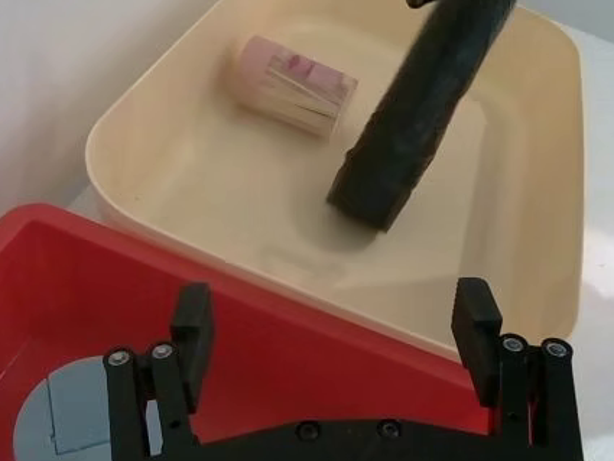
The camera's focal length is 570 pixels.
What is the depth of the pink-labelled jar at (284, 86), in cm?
40.7
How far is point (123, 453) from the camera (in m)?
0.12
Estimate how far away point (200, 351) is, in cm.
14.8
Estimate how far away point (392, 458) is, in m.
0.10
